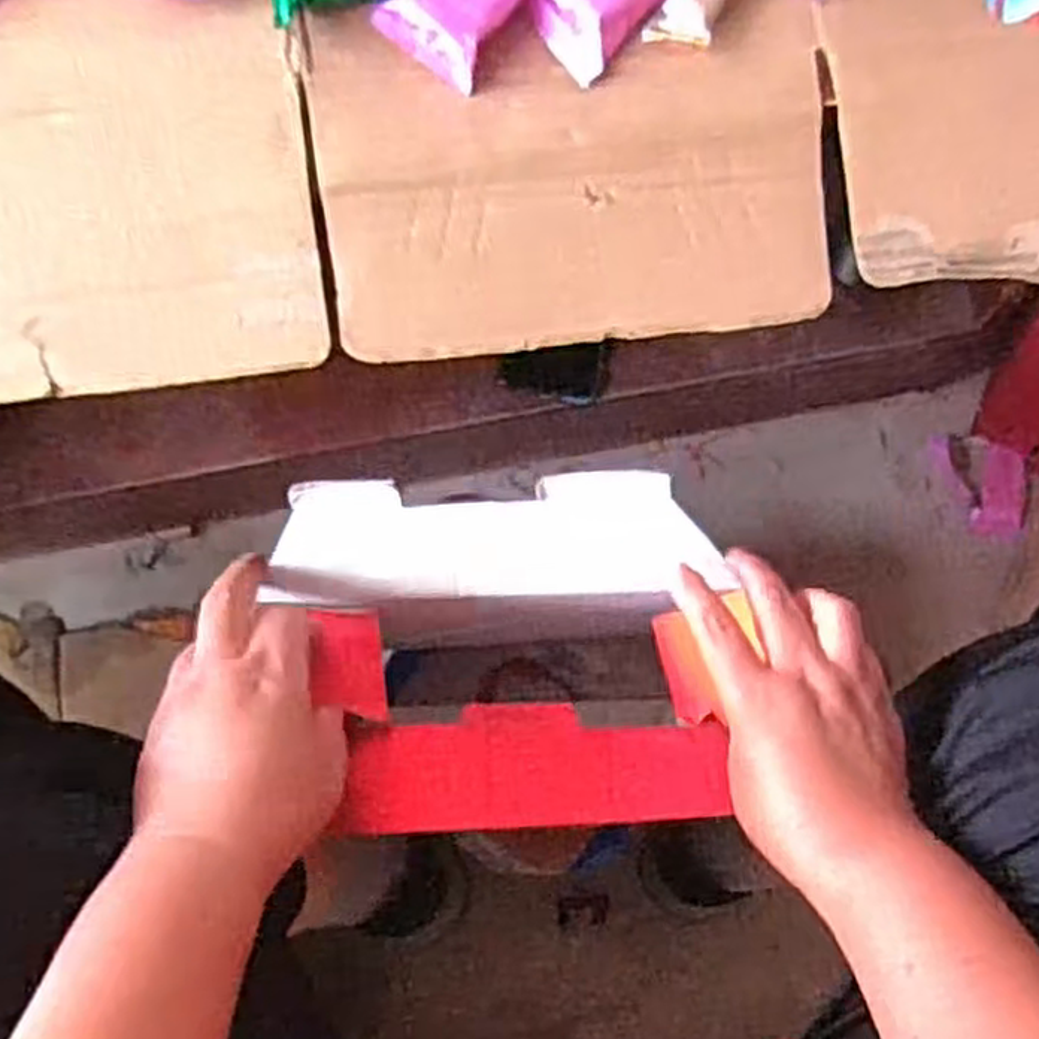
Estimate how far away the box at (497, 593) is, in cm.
51.9
